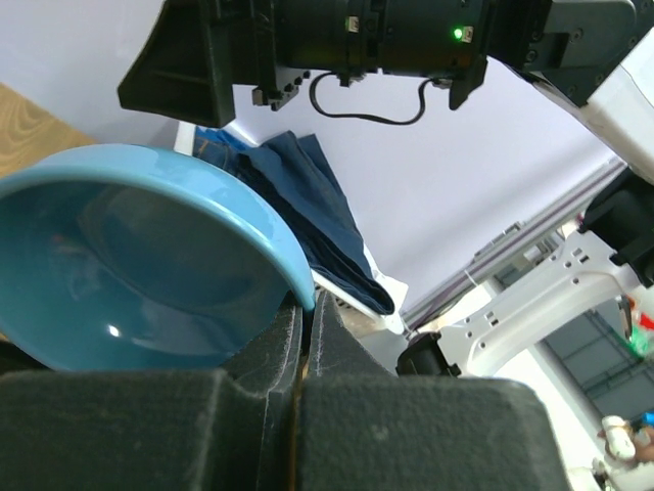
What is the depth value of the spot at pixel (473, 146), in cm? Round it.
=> ~64 centimetres
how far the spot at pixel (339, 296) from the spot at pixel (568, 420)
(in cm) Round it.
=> ~201 centimetres
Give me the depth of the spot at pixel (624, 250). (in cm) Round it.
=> ~36 centimetres
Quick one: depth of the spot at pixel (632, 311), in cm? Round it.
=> ~73 centimetres
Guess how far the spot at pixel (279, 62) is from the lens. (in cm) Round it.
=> ~22 centimetres
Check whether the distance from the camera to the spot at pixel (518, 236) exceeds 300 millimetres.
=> yes
